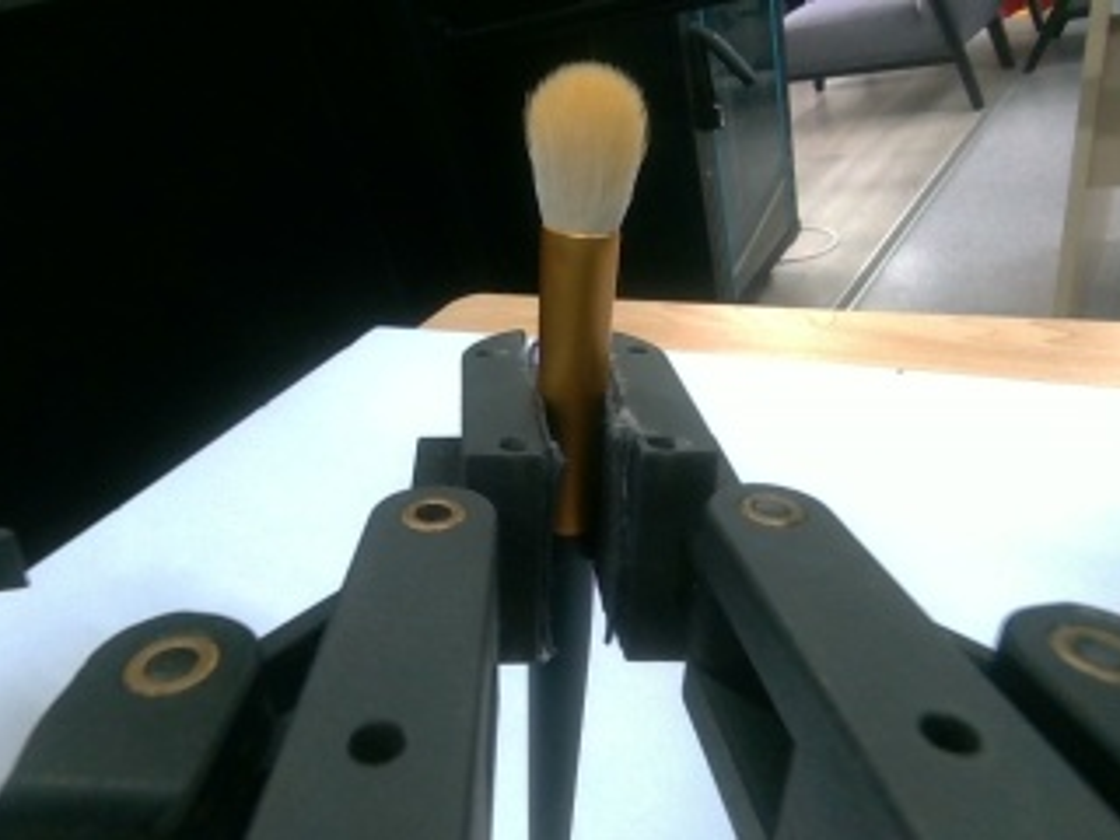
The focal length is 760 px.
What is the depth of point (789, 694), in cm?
6.0
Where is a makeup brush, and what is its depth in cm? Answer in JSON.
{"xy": [582, 110], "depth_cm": 8.5}
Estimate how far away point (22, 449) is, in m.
1.051
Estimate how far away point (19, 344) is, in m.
1.031
